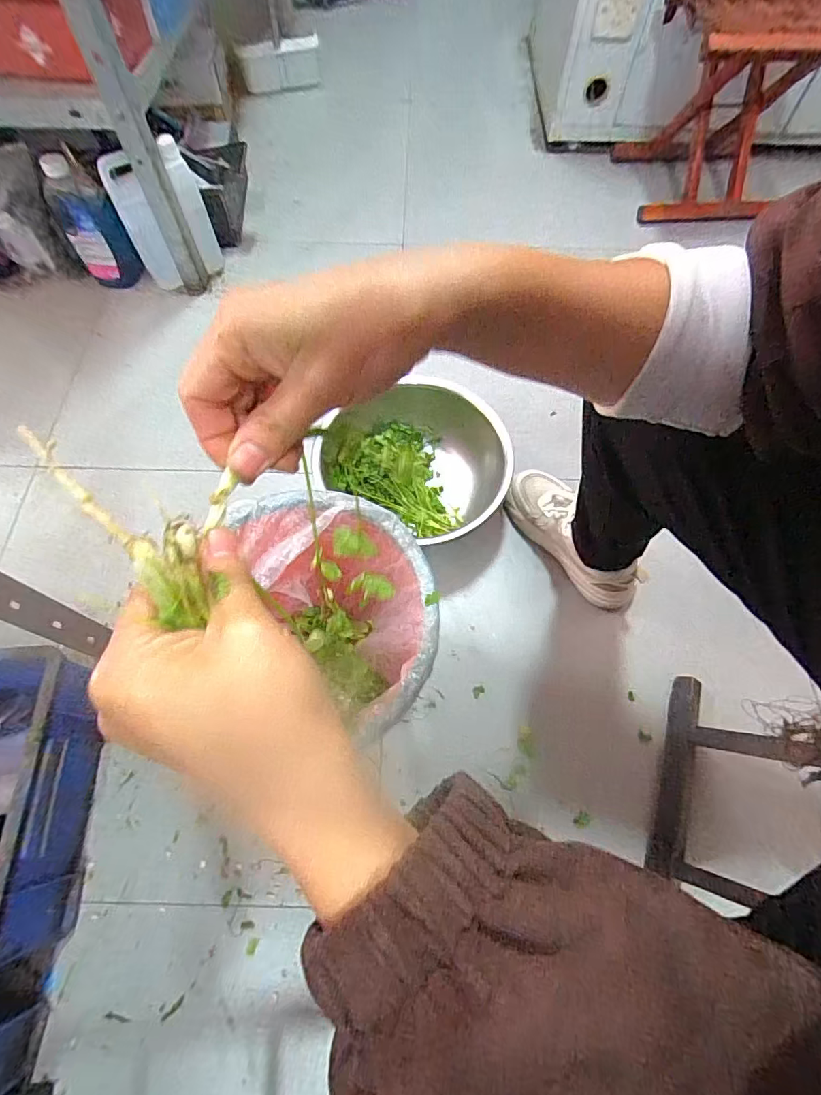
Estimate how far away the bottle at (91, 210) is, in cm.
91.2
